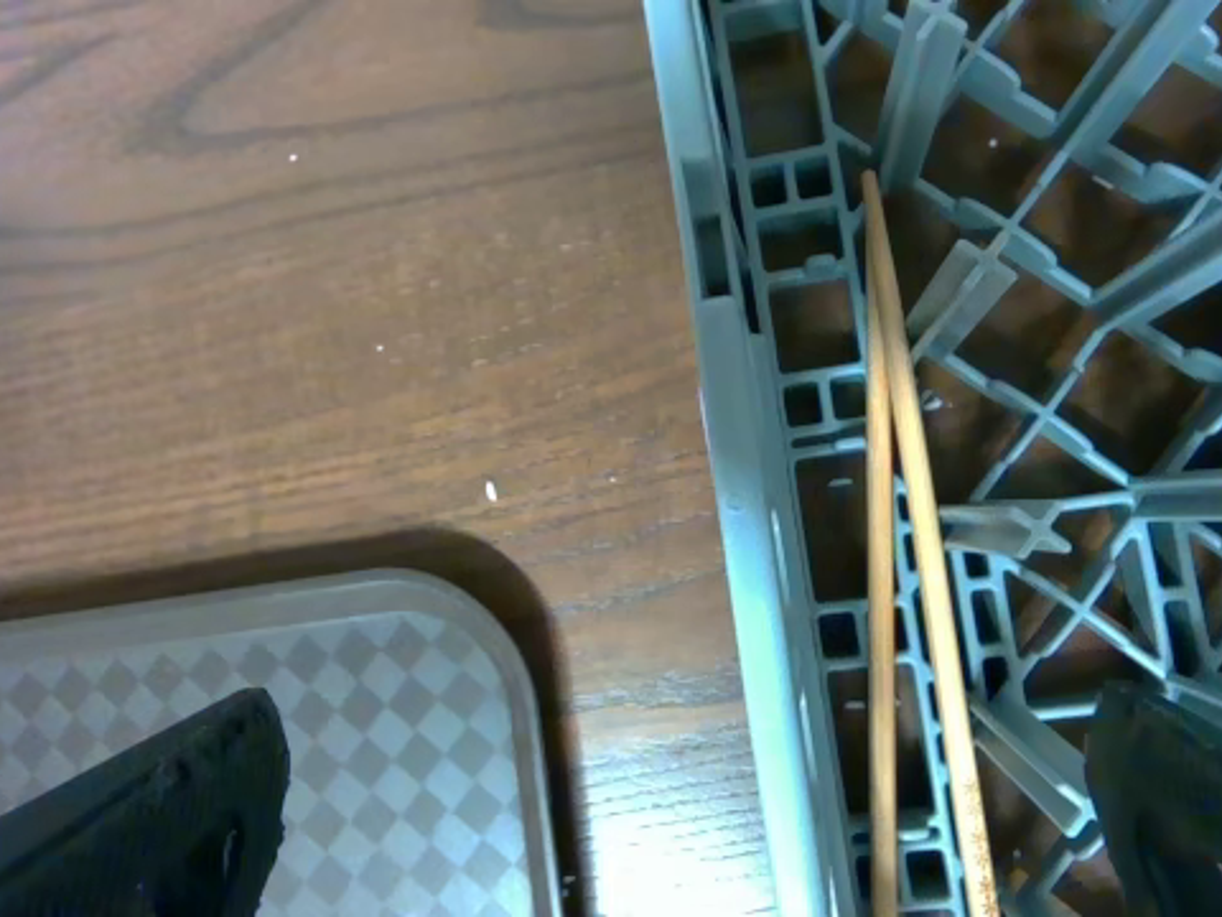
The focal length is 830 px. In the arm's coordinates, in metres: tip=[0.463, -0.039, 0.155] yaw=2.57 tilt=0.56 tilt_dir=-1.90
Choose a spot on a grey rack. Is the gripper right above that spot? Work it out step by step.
Grey rack: pixel (1141, 531)
Spot straight below the gripper: (746, 629)
Error right in the image ≈ 0.109 m
Error up in the image ≈ 0.031 m
Image right, in the arm's axes = (cos(yaw), sin(yaw)) = (cos(2.57), sin(2.57)) = (-0.841, 0.541)
Image up, in the arm's axes = (-sin(yaw), cos(yaw)) = (-0.541, -0.841)
Move = error right · image right + error up · image up = 0.109 · (-0.841, 0.541) + 0.031 · (-0.541, -0.841) = (-0.108, 0.033) m
Goal = tip + move = (0.463, -0.039) + (-0.108, 0.033) = (0.355, -0.006) m
Length of the move = √((-0.108)² + 0.033²) = 0.113 m
Lined up (within 0.02 m)? 0.113 ≥ 0.02, so no
